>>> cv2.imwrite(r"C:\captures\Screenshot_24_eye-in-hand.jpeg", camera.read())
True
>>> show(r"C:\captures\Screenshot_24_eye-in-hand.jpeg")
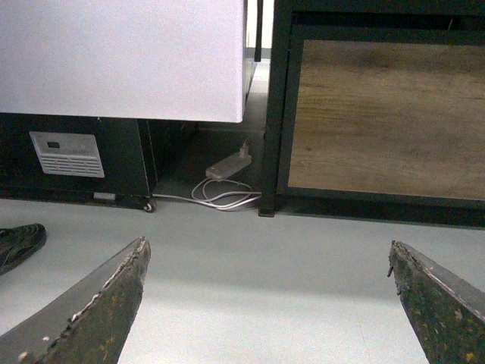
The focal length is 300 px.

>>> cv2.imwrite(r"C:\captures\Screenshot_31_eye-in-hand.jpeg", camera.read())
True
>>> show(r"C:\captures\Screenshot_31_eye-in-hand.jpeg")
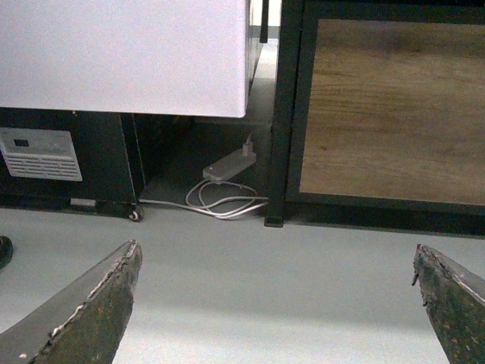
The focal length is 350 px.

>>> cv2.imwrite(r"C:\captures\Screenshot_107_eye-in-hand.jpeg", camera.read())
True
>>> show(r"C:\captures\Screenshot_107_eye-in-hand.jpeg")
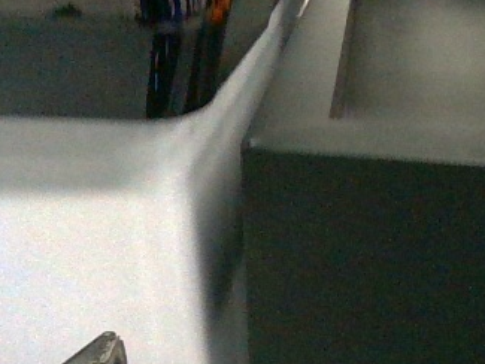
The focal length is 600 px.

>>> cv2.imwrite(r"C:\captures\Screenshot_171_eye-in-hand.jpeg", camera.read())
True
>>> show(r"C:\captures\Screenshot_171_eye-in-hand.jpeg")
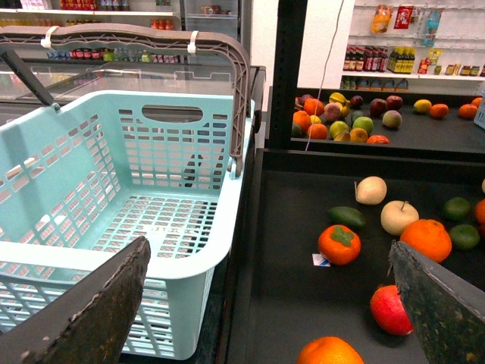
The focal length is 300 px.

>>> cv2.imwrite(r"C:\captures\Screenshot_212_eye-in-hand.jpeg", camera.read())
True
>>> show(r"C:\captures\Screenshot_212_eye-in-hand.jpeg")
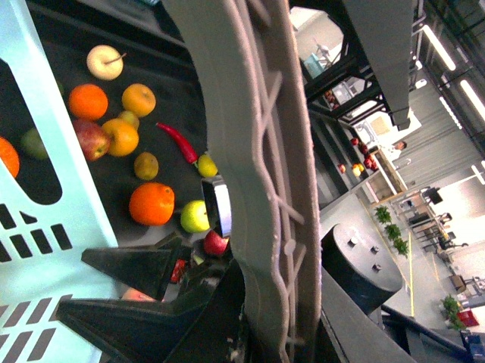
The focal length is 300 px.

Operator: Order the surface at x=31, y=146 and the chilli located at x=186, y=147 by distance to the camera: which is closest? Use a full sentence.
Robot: Comparing the surface at x=31, y=146 with the chilli located at x=186, y=147, the nearer to the camera is the surface at x=31, y=146.
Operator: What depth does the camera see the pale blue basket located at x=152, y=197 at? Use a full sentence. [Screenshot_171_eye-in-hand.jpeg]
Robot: The pale blue basket located at x=152, y=197 has a depth from the camera of 0.560 m.
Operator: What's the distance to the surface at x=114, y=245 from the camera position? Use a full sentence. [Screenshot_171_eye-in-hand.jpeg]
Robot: The surface at x=114, y=245 lies at roughly 0.455 m from the camera.
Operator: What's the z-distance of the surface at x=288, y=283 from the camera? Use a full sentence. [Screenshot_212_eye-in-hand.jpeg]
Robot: The distance from the camera to the surface at x=288, y=283 is 0.063 m.
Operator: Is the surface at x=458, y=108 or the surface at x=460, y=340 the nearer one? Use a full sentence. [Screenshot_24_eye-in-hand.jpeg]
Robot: The nearer to the camera, of the surface at x=458, y=108 and the surface at x=460, y=340, is the surface at x=460, y=340.
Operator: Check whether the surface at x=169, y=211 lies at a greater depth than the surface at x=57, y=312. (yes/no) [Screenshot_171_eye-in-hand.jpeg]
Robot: Yes.
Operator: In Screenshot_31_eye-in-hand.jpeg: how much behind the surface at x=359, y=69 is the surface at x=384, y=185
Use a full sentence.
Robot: Relative to the camera, the surface at x=384, y=185 is deeper than the surface at x=359, y=69 by 0.150 m.
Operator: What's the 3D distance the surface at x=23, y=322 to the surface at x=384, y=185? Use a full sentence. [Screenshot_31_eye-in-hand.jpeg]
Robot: The surface at x=23, y=322 and the surface at x=384, y=185 are 0.914 m apart.
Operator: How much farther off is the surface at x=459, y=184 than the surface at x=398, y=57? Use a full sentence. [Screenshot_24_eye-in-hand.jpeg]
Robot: The surface at x=459, y=184 is more remote from the camera than the surface at x=398, y=57 by 0.163 m.
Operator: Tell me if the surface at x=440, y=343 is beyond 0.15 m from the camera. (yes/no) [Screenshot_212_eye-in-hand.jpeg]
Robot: Yes.
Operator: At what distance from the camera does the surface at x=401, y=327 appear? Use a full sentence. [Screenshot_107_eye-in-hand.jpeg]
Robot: The surface at x=401, y=327 sits 0.168 m from the camera.
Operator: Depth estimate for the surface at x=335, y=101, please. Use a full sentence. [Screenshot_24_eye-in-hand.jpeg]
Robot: Along the camera's viewing axis, the surface at x=335, y=101 is 0.766 m out.
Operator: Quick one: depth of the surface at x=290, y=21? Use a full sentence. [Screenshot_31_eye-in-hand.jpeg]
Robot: The surface at x=290, y=21 sits 0.675 m from the camera.
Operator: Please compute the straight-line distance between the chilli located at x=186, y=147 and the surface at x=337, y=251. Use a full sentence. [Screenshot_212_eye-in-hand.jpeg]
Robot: The vector from the chilli located at x=186, y=147 to the surface at x=337, y=251 has a length of 0.725 m.
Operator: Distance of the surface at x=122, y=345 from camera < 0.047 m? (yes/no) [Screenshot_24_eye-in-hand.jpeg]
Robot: No.
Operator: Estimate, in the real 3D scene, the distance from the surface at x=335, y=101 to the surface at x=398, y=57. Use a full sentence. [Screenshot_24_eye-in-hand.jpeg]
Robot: The direct distance between the surface at x=335, y=101 and the surface at x=398, y=57 works out to 0.168 m.
